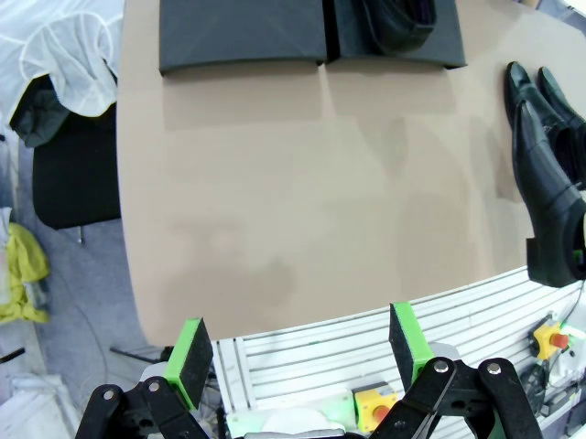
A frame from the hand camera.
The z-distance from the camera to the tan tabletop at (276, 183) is 43.8cm.
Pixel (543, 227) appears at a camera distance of 37.0cm.
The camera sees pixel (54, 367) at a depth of 114.9cm.
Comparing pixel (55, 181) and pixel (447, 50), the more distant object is pixel (55, 181).
